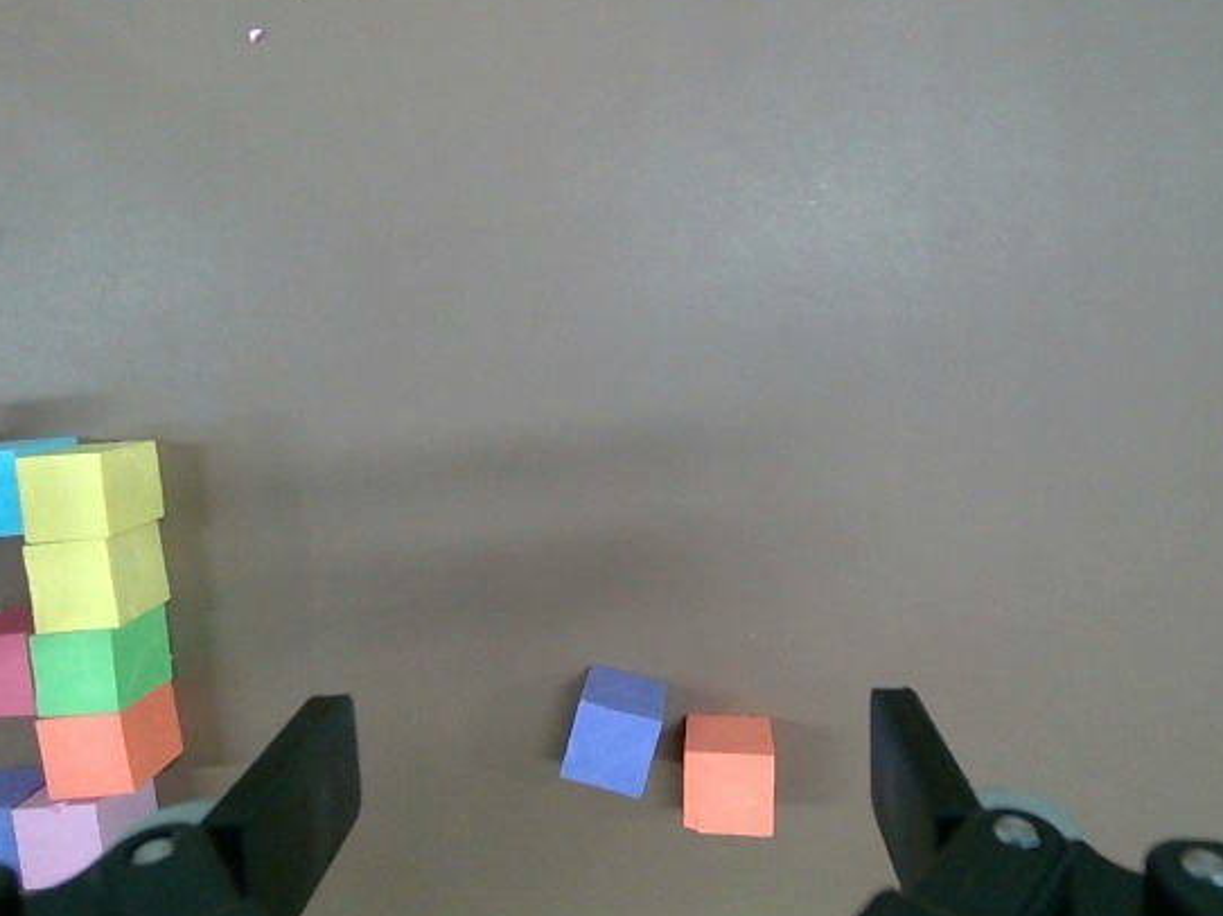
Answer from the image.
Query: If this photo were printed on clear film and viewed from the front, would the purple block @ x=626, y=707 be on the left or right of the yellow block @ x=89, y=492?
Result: Right
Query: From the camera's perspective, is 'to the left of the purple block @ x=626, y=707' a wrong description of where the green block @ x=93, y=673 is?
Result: No
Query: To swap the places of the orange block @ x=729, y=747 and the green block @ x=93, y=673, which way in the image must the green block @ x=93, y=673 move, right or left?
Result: Right
